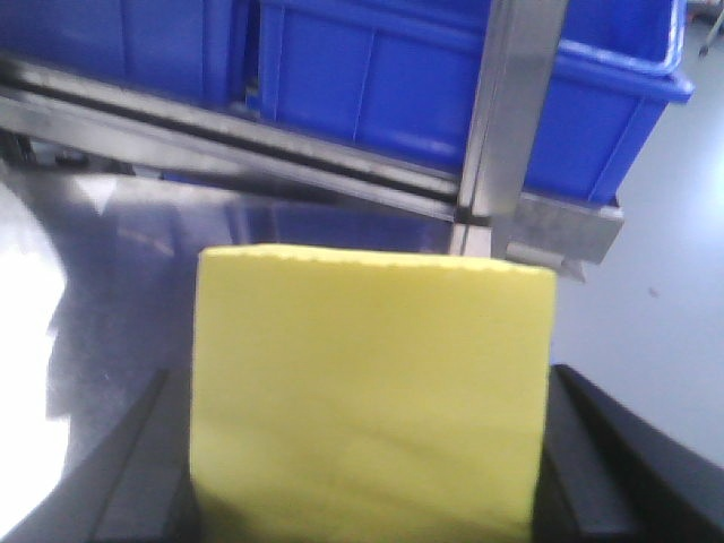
> How far does the yellow foam block seen at (x=373, y=390) lie from the point of view of this shot? Round it.
8 cm
> Is pixel (x=141, y=320) in excess of 20 cm from the lens? Write 1 for yes and 0 for no.
1
> Who's closer to the camera, pixel (x=422, y=365) or pixel (x=182, y=236)?
pixel (x=422, y=365)
> camera to pixel (x=638, y=313) distance pls
Round it.
160 cm
> What's the camera's distance to pixel (x=674, y=178)? Round it.
225 cm
